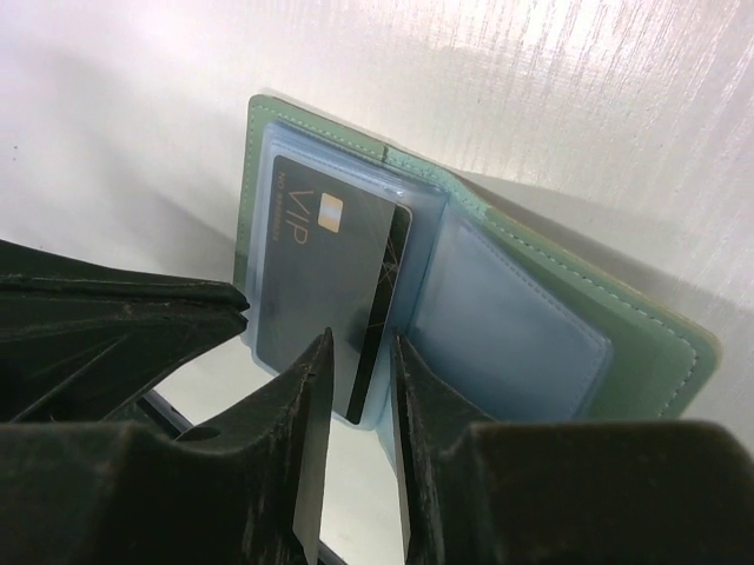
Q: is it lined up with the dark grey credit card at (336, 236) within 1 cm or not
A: nope
